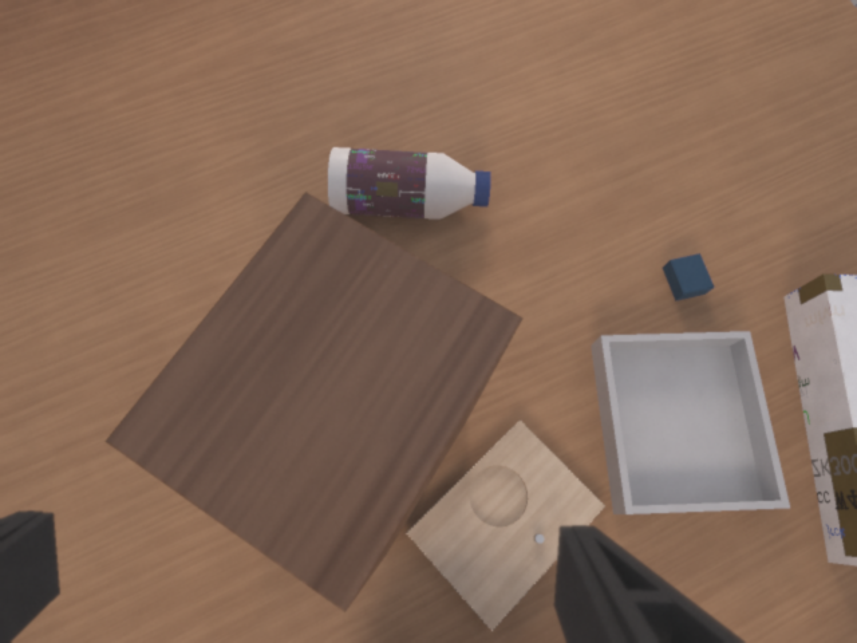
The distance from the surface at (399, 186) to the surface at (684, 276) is 25.1 cm.
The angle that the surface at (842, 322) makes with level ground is 0 degrees.
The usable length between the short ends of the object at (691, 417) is 12.3 cm.
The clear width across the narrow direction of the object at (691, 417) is 10.9 cm.
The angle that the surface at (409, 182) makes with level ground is 28 degrees.
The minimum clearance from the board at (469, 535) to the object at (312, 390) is 0.4 cm.
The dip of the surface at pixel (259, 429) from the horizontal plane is 0 degrees.
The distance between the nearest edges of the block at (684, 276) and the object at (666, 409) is 3.7 cm.
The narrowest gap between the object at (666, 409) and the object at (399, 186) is 14.5 cm.
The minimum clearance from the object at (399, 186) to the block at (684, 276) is 16.2 cm.
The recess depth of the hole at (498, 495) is 0.5 cm.
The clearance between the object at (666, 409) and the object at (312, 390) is 10.8 cm.
